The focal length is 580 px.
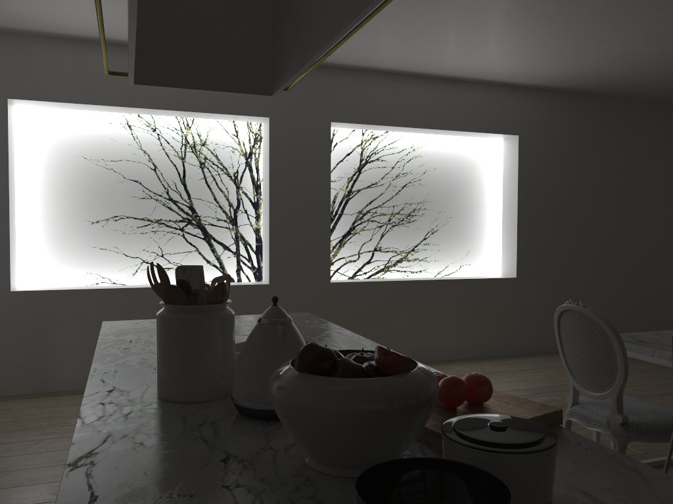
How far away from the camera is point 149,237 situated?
14.8 feet

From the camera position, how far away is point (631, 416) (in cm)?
225

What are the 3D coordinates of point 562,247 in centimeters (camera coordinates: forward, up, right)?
(535, 5, 207)

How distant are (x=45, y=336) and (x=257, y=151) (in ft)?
6.88

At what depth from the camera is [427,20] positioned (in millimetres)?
3535

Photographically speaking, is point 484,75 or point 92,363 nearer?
point 92,363

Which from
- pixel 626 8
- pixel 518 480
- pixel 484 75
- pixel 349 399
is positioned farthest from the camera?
pixel 484 75

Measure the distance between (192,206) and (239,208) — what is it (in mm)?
375

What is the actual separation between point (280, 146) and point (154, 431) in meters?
3.54

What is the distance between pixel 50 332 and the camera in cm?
393

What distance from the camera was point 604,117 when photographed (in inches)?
215

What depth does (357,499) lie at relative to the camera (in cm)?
64

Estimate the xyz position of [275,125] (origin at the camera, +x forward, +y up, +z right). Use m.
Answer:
(4.40, 0.96, -0.46)

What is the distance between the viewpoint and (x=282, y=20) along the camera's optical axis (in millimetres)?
1566

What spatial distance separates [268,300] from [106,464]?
11.5 feet

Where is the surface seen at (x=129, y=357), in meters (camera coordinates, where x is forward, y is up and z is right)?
(1.69, -0.31, -0.60)

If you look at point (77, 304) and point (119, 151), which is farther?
point (119, 151)

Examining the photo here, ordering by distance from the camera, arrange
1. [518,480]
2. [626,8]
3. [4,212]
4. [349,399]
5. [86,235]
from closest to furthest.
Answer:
[518,480] < [349,399] < [626,8] < [4,212] < [86,235]

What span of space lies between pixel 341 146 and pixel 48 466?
10.8 ft

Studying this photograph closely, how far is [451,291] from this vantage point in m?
4.97

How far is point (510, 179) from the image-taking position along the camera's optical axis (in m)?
5.26

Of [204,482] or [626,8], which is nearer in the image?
[204,482]

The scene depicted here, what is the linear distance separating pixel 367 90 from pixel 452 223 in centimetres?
152
